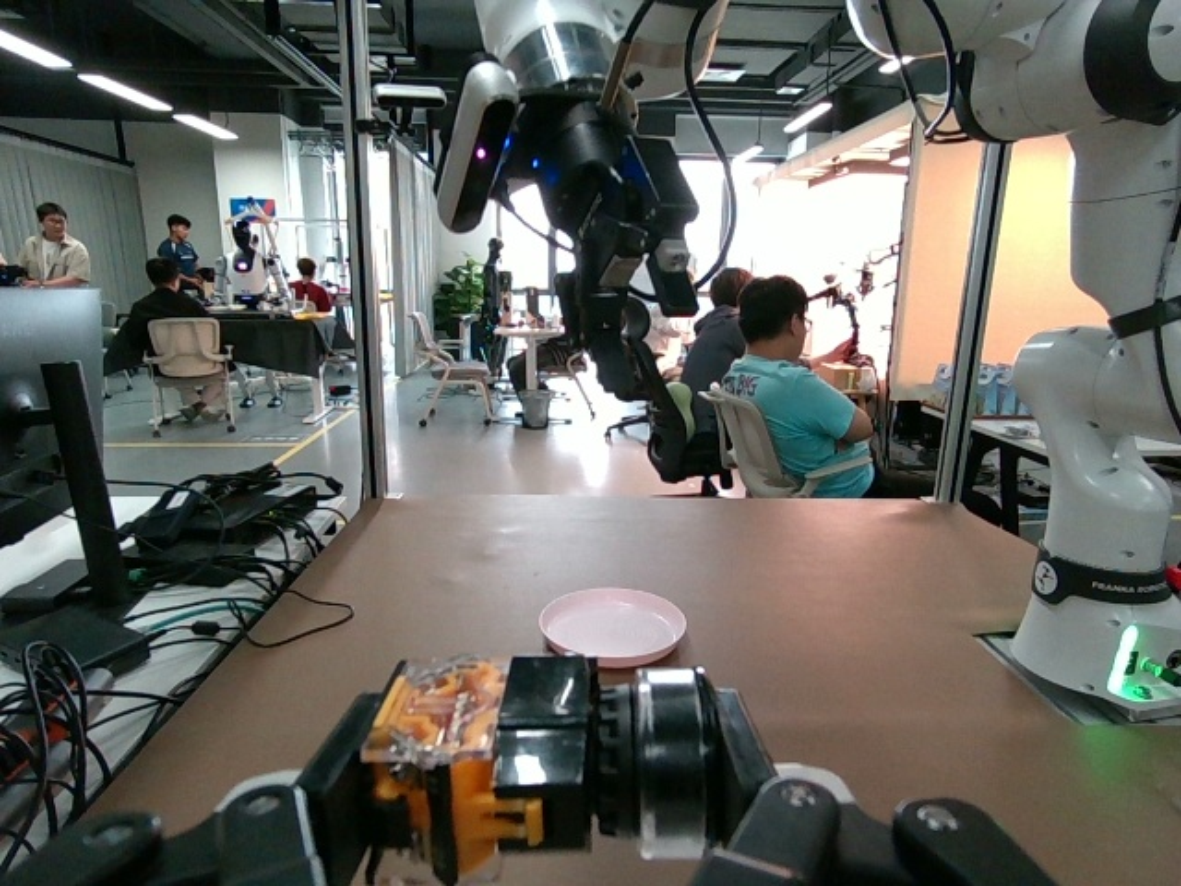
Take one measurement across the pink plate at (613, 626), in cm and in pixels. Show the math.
Real span ≈ 18.5 cm
Edges: (539, 628), (685, 628)
Span in the image = 685 − 539 = 146 px
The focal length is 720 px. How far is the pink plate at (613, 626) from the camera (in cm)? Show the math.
Distance from the camera = focal length × real span / span in the image = 720 × 18.5 / 146 = 91.2 cm
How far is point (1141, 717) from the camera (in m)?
0.76
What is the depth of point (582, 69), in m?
0.44
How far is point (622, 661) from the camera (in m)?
0.82
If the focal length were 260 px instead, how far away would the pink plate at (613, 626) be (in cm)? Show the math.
Distance from the camera = focal length × real span / span in the image = 260 × 18.5 / 146 = 32.9 cm
